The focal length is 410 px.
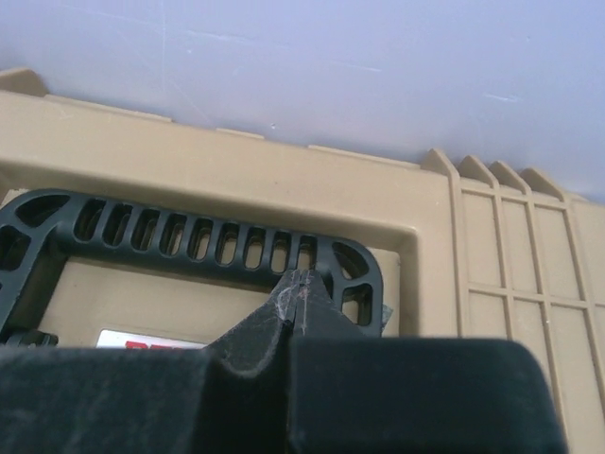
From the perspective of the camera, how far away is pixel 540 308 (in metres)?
0.160

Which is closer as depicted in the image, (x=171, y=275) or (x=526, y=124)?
(x=171, y=275)

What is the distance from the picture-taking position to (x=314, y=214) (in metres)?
0.163

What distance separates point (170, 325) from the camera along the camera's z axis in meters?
0.152

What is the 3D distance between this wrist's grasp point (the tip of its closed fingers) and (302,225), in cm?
2.6

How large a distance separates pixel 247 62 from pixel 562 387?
0.590 ft

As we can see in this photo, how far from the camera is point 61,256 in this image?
15.2 cm

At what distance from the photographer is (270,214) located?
163mm

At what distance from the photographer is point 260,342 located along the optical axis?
8.1cm

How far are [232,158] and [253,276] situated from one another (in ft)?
0.168

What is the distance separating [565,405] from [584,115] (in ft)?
0.406

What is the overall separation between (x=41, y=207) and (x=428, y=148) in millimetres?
173

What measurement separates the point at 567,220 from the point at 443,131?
7.0cm

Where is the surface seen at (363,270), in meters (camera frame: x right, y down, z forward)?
(0.023, 0.017, 0.154)

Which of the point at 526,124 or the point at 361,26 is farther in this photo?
the point at 526,124

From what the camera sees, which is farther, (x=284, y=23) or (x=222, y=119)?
(x=222, y=119)

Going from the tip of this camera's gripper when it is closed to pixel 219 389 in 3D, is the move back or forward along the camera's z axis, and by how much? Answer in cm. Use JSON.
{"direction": "back", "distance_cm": 10.8}

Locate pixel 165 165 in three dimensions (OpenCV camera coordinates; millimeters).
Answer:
(-53, -24, 163)

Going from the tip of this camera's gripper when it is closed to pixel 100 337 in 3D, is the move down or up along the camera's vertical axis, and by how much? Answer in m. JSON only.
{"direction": "down", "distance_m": 0.020}

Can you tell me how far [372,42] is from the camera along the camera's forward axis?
0.163 metres

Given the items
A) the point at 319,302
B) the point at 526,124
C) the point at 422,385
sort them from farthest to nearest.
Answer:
the point at 526,124 → the point at 319,302 → the point at 422,385

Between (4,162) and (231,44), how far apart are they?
97 mm

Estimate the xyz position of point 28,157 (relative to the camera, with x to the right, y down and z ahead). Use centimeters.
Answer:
(-10.2, -2.6, 15.7)

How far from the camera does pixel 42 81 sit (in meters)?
0.200

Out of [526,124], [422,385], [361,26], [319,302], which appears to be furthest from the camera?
[526,124]

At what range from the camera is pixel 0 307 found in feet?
0.427

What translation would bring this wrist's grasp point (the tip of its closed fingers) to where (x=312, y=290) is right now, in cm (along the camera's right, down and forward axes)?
(0.4, -0.1, -3.1)
